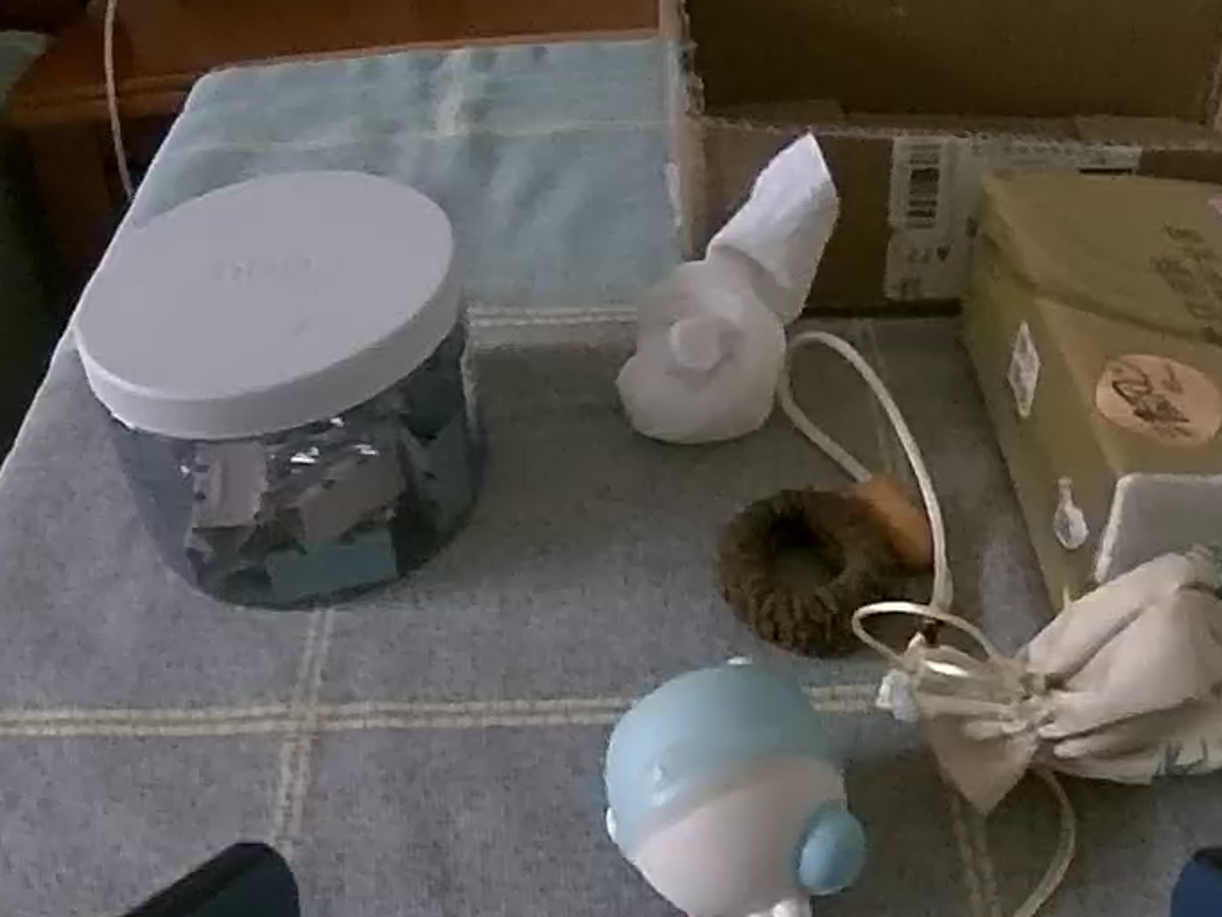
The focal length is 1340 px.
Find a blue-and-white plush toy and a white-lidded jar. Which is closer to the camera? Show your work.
Blue-and-white plush toy: at (727, 813), depth ≈ 24.0 cm
White-lidded jar: at (268, 336), depth ≈ 29.0 cm
Compare the depths: 24.0 < 29.0
Closer: blue-and-white plush toy
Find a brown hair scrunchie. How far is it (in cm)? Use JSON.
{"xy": [806, 555], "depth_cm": 33.6}
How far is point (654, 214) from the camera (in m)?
0.46
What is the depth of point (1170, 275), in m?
0.32
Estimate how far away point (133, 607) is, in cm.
32.4
